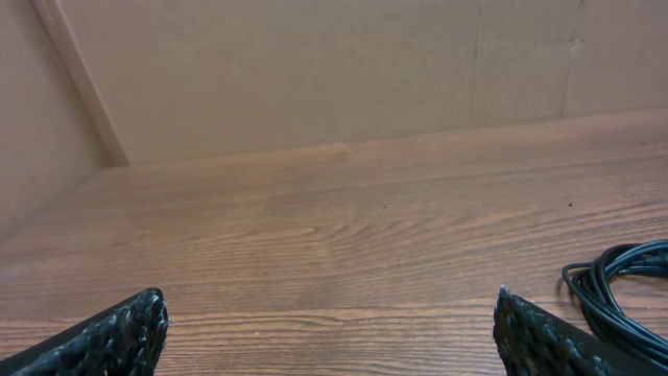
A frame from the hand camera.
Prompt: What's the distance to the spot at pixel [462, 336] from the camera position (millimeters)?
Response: around 259 millimetres

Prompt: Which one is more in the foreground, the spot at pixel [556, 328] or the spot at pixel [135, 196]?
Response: the spot at pixel [556, 328]

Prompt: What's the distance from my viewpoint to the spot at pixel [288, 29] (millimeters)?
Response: around 538 millimetres

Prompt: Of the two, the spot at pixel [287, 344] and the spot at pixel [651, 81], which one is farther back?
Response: the spot at pixel [651, 81]

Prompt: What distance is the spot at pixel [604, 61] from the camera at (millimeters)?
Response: around 526 millimetres

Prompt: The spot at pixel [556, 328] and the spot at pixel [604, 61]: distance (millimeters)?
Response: around 633 millimetres

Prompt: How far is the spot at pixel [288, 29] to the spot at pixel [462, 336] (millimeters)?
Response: around 491 millimetres

